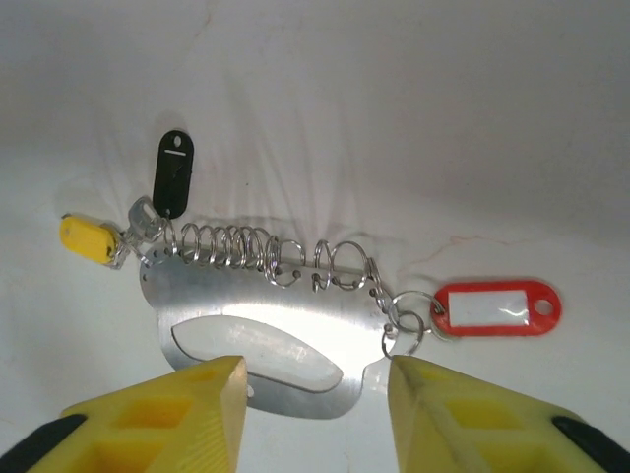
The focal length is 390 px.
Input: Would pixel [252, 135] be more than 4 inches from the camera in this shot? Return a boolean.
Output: True
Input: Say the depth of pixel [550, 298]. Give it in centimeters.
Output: Around 15.3 centimeters.
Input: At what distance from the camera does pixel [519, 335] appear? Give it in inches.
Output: Around 6.2 inches.
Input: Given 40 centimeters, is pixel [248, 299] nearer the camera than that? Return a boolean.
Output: True
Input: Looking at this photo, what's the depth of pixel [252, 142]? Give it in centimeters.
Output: Around 19.5 centimeters.
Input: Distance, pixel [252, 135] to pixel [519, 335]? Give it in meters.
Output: Around 0.151 meters.
